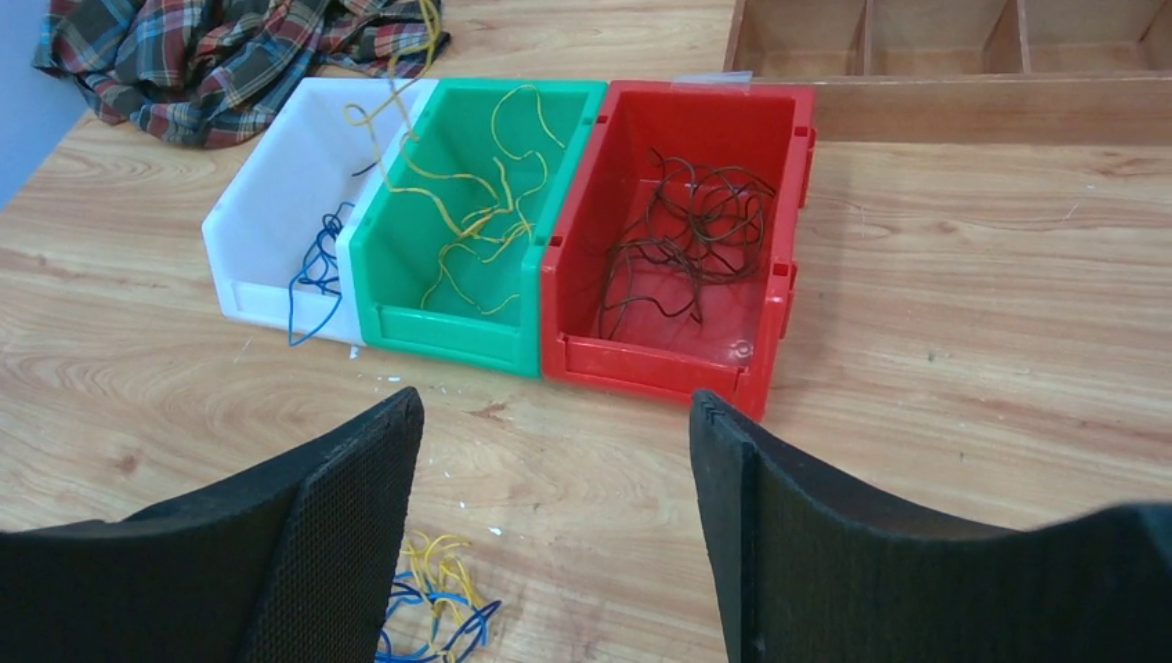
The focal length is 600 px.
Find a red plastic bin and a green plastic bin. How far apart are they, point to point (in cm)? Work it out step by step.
Red plastic bin: at (717, 125), depth ≈ 35.5 cm
Green plastic bin: at (481, 332), depth ≈ 33.7 cm
Offset across the image ≈ 18.6 cm
Depth offset = 35.5 − 33.7 = 1.8 cm
Distance = √(offset across the image² + depth offset²) = √(18.6² + 1.8²) = 18.7 cm
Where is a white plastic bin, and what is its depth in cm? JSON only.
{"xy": [290, 187], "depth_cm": 43.4}
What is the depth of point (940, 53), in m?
0.41
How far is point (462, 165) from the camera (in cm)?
42.4
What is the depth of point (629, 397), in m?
0.35
